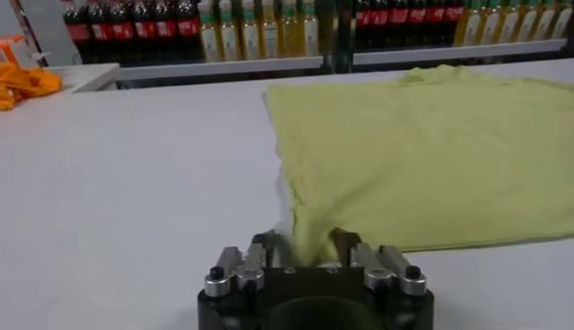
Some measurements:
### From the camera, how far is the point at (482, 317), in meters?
I'd estimate 0.188 meters.

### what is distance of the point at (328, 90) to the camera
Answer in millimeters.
I'd estimate 540 millimeters.

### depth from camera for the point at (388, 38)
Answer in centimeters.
That's 111.4 centimeters.

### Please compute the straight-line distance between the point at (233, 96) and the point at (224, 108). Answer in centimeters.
Roughly 5.3 centimeters.

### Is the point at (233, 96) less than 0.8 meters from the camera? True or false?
true

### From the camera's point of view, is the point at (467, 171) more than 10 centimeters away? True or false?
true

